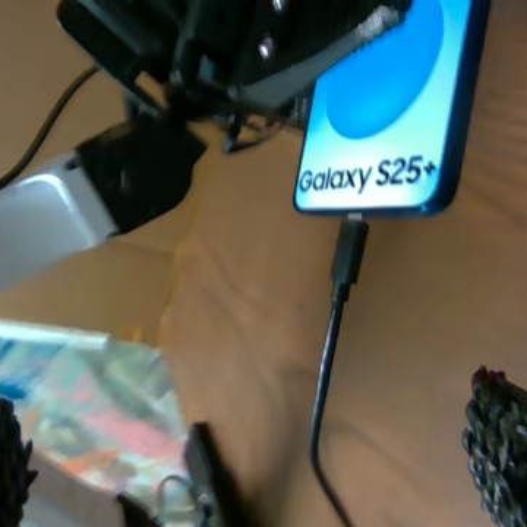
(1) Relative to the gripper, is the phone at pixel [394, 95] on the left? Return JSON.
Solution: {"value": false}
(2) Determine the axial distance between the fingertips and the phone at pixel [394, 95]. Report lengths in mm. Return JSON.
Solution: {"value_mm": 94}
